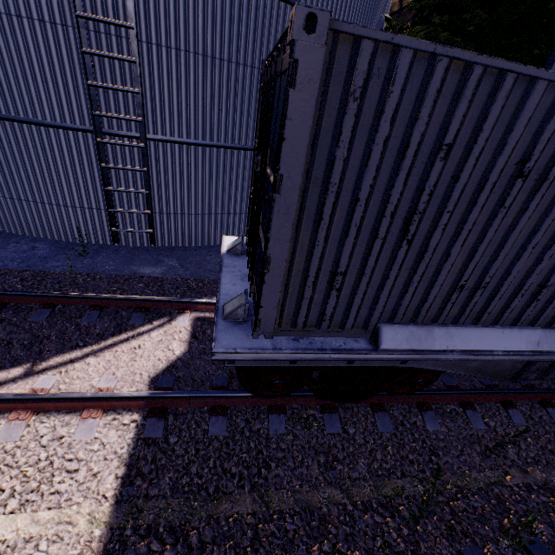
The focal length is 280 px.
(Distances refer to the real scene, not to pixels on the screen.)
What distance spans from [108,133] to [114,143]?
16.1 inches

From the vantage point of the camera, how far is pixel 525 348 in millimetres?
3449

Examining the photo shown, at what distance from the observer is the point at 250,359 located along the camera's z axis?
2873mm

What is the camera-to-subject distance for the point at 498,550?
116 inches

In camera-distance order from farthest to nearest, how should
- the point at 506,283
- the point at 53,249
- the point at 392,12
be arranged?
the point at 392,12, the point at 53,249, the point at 506,283

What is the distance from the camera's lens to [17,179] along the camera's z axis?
659 cm

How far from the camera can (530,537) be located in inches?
122

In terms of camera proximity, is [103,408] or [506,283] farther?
[103,408]

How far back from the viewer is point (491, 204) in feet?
8.42

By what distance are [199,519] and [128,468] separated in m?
0.96

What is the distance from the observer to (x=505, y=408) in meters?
4.48

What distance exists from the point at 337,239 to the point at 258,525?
10.0 feet

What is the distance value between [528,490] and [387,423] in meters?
1.85

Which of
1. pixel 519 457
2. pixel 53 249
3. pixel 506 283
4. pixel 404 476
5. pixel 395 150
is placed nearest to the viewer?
pixel 395 150

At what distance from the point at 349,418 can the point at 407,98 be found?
12.6 feet

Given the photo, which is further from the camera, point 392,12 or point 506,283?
point 392,12

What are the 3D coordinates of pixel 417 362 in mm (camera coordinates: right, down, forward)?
(1757, 1060, 3480)

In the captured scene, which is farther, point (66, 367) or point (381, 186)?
point (66, 367)

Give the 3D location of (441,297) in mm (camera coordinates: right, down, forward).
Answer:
(1840, 228, 3107)

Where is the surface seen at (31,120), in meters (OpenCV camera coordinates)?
(-5.26, -3.37, 5.94)

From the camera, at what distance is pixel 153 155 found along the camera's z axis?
6.67m

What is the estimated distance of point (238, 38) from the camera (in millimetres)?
6125

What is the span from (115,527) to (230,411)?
1545 millimetres
